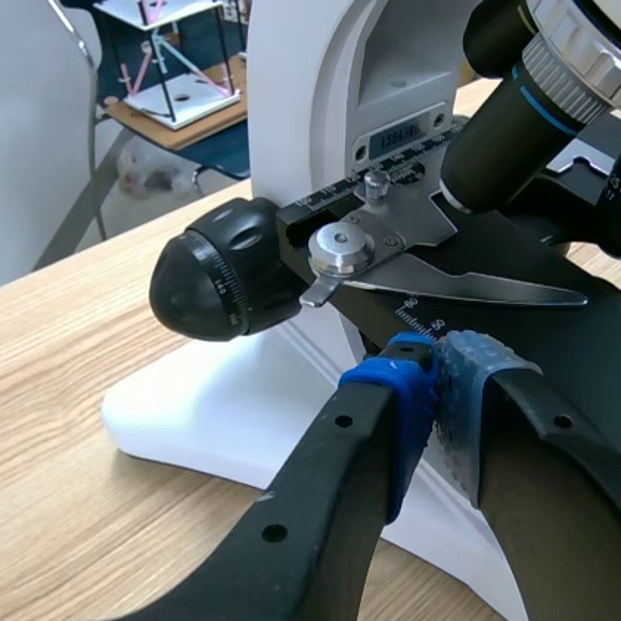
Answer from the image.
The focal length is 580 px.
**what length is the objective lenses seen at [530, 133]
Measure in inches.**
1.6 inches

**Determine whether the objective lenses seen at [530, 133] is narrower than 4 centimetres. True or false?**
true

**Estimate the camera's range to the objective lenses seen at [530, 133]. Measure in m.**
0.133 metres

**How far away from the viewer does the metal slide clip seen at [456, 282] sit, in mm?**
156 millimetres

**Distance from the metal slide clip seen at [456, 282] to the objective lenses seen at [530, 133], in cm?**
4.1 centimetres

